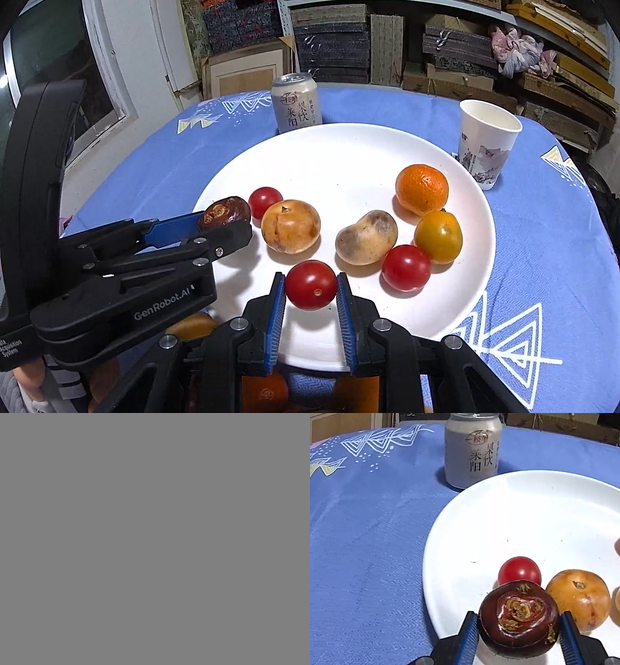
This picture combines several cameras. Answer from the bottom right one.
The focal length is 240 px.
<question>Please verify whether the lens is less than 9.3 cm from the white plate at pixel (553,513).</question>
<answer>No.</answer>
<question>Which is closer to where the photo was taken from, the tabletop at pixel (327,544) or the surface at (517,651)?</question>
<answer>Closer: the surface at (517,651)</answer>
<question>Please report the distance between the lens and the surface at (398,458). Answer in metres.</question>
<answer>Looks like 0.34 m.</answer>
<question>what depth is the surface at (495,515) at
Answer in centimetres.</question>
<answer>22 cm or so.</answer>
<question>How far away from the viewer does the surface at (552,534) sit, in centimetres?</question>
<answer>That's 21 cm.</answer>
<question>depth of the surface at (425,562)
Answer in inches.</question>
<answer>The surface at (425,562) sits about 6 in away.</answer>
